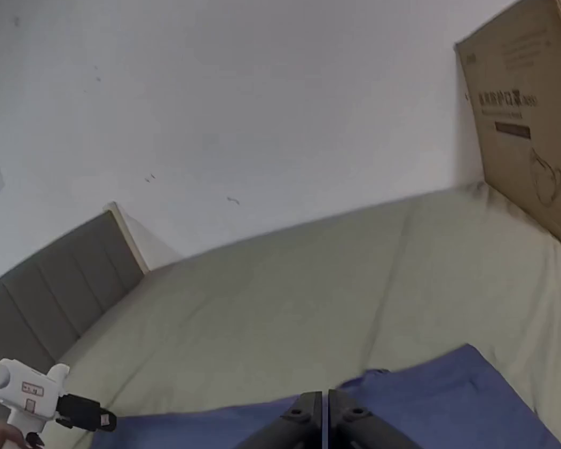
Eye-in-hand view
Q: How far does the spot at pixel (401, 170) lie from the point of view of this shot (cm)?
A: Approx. 100.3 cm.
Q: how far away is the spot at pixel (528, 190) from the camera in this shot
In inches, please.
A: Approx. 22.6 in.
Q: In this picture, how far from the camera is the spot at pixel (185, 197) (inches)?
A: Approx. 49.3 in.
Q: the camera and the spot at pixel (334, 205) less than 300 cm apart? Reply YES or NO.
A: YES.
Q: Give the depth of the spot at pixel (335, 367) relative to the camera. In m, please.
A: Approx. 0.386 m.
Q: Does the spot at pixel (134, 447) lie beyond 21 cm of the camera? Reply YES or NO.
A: YES.
